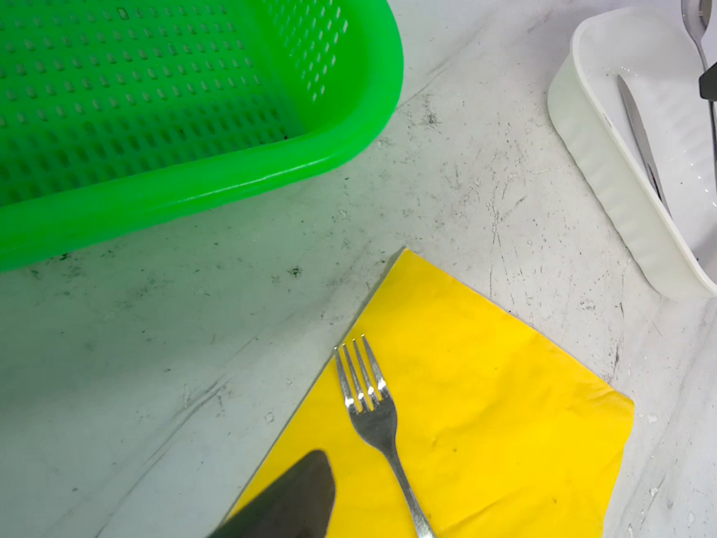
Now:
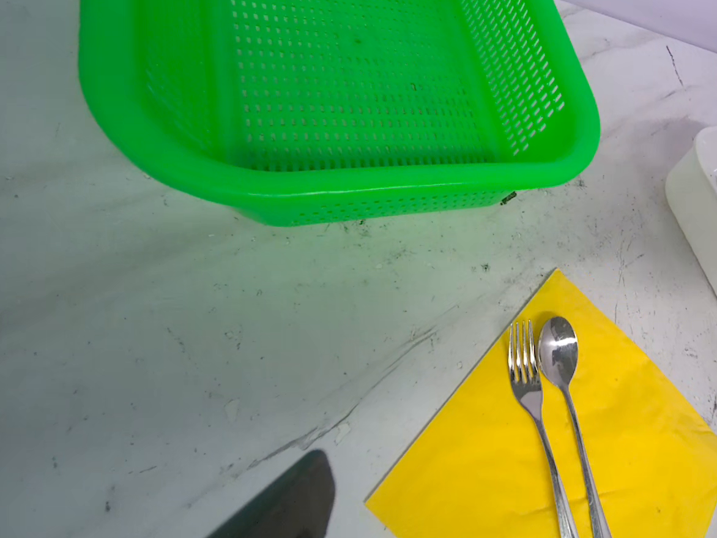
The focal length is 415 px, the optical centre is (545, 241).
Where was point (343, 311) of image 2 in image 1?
[54, 402]
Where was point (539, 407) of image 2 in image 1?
[392, 437]
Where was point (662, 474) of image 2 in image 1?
[557, 459]
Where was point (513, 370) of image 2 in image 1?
[353, 400]
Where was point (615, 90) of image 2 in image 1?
out of view
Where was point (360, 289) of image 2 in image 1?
[82, 360]
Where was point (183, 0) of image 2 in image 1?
out of view
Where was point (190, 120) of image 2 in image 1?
out of view
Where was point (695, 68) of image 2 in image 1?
out of view
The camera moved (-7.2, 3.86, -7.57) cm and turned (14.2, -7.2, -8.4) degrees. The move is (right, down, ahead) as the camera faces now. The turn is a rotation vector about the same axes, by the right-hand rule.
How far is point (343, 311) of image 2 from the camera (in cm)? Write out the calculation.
Same point in image 1: (54, 402)
Lens distortion: small, but non-square pixels can throw off triangulation
Depth ~ 26.1 cm
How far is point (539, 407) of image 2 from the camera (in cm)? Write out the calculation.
Same point in image 1: (392, 437)
Lens distortion: small, but non-square pixels can throw off triangulation
Depth ~ 28.7 cm
